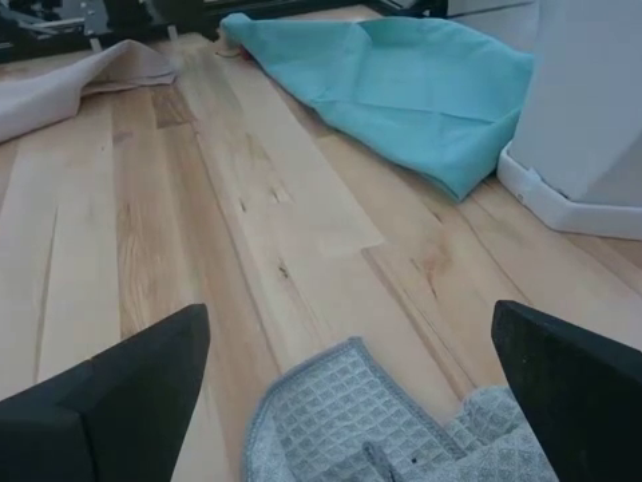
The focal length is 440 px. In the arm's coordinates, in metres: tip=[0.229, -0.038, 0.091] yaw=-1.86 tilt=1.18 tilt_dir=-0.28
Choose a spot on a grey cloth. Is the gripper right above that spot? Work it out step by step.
Grey cloth: pixel (340, 427)
Where the gripper would land: (340, 462)
Gap right in the image ~ 0.001 m
Gap up in the image ~ 0.016 m
Image right, in the arm's axes = (cos(yaw), sin(yaw)) = (cos(-1.86), sin(-1.86)) = (-0.285, -0.958)
Image up, in the arm's axes = (-sin(yaw), cos(yaw)) = (0.958, -0.285)
Move = gap right * image right + gap up * image up = 0.001 * (-0.285, -0.958) + 0.016 * (0.958, -0.285) = (0.015, -0.006) m
New position = tip + move = (0.229, -0.038) + (0.015, -0.006) = (0.244, -0.044) m
Distance to move = sqrt(0.015**2 + (-0.006)**2) = 0.016 m
Lined up (within 0.02 m)? 0.016 < 0.02, so yes
